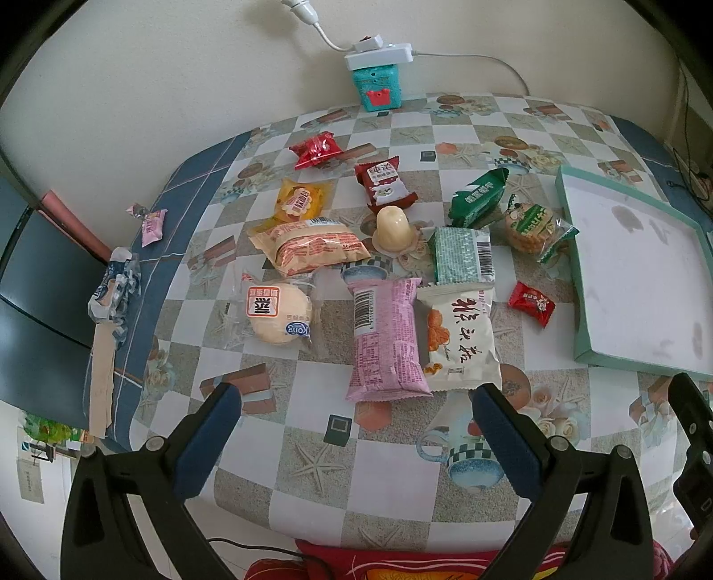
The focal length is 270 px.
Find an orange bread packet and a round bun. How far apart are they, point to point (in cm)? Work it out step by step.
Orange bread packet: pixel (312, 246), depth ≈ 23.4 cm
Round bun: pixel (283, 312), depth ≈ 22.0 cm
Difference across the image ≈ 6.2 cm
Depth difference = 23.4 − 22.0 = 1.4 cm
Straight-line distance = √(difference across the image² + depth difference²) = √(6.2² + 1.4²) = 6.4 cm
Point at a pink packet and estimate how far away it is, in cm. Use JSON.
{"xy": [387, 339], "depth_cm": 19.0}
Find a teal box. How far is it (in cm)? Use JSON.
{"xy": [379, 87], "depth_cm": 35.8}
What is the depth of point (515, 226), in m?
0.206
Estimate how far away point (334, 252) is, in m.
0.249
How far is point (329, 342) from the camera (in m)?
0.243
